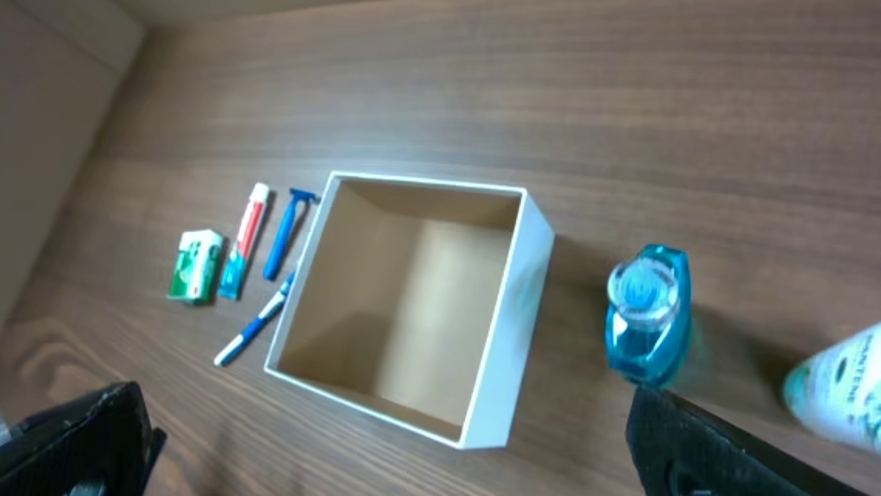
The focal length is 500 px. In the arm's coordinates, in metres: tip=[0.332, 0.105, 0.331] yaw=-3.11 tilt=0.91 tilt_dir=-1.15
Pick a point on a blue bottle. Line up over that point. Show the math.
Blue bottle: at (643, 311)
Where the gripper would land: (598, 428)
Gap right in the image ~ 0.045 m
Gap up in the image ~ 0.051 m
Image right, in the arm's axes = (cos(yaw), sin(yaw)) = (cos(-3.11), sin(-3.11)) = (-1.000, -0.032)
Image up, in the arm's axes = (-sin(yaw), cos(yaw)) = (0.032, -1.000)
Move = gap right * image right + gap up * image up = 0.045 * (-1.000, -0.032) + 0.051 * (0.032, -1.000) = (-0.043, -0.052) m
New position = tip + move = (0.332, 0.105) + (-0.043, -0.052) = (0.289, 0.053) m
Distance to move = sqrt((-0.043)**2 + (-0.052)**2) = 0.067 m
Lined up before the move (within 0.02 m)? 0.067 >= 0.02, so no
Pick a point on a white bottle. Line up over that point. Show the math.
White bottle: at (855, 388)
Where the gripper would land: (598, 428)
Gap right in the image ~ 0.123 m
Gap up in the image ~ 0.015 m
Image right, in the arm's axes = (cos(yaw), sin(yaw)) = (cos(-3.11), sin(-3.11)) = (-1.000, -0.032)
Image up, in the arm's axes = (-sin(yaw), cos(yaw)) = (0.032, -1.000)
Move = gap right * image right + gap up * image up = 0.123 * (-1.000, -0.032) + 0.015 * (0.032, -1.000) = (-0.123, -0.019) m
New position = tip + move = (0.332, 0.105) + (-0.123, -0.019) = (0.209, 0.086) m
Distance to move = sqrt((-0.123)**2 + (-0.019)**2) = 0.124 m
Lined up before the move (within 0.02 m)? 0.124 >= 0.02, so no
